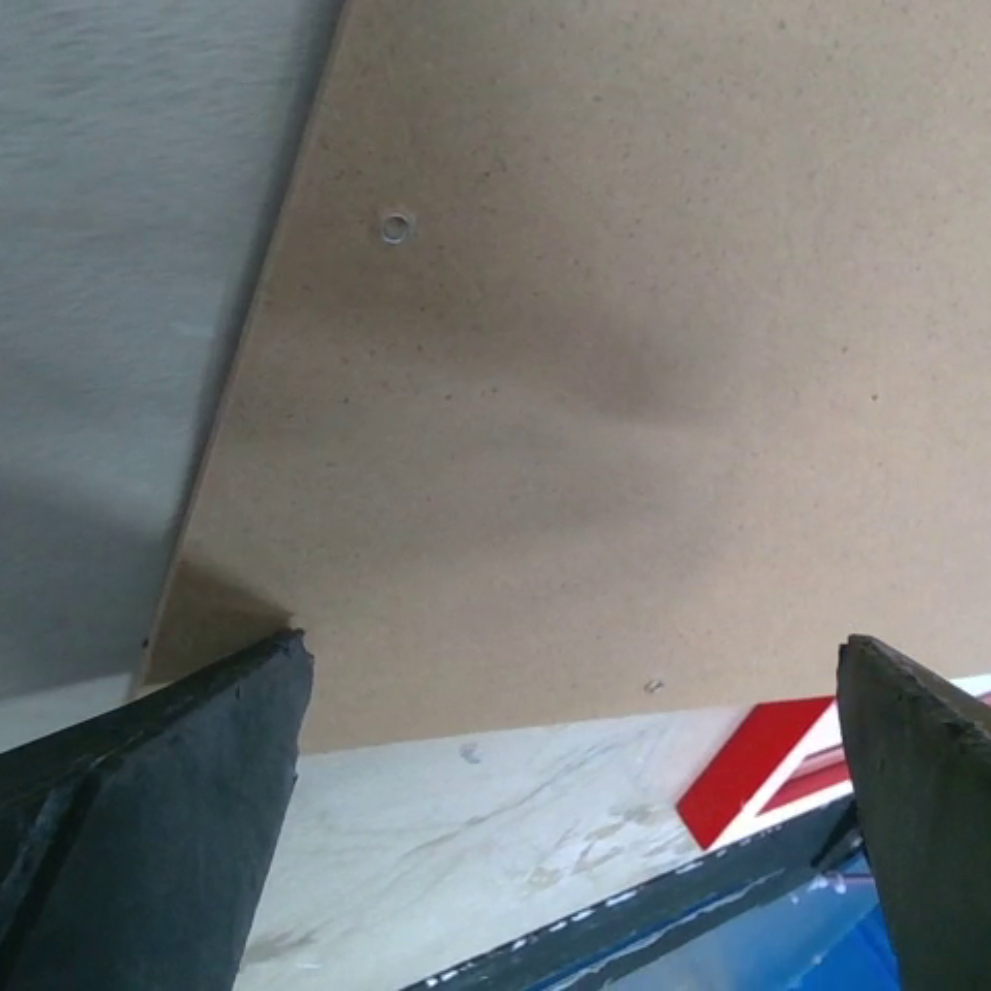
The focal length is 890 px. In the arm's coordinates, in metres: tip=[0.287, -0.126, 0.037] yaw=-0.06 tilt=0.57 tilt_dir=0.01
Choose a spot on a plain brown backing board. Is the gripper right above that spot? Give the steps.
Plain brown backing board: pixel (857, 269)
Spot straight below the gripper: (503, 555)
Offset right in the picture ≈ 0.072 m
Offset up in the picture ≈ 0.038 m
Picture right, in the arm's axes = (cos(yaw), sin(yaw)) = (cos(-0.06), sin(-0.06)) = (0.998, -0.060)
Picture up, in the arm's axes = (-sin(yaw), cos(yaw)) = (0.060, 0.998)
Move = offset right × picture right + offset up × picture up = 0.072 × (0.998, -0.060) + 0.038 × (0.060, 0.998) = (0.074, 0.034) m
Goal = tip + move = (0.287, -0.126) + (0.074, 0.034) = (0.361, -0.092) m
Distance to move = √(0.074² + 0.034²) = 0.081 m
Lined up (within 0.02 m)? 0.081 ≥ 0.02, so no
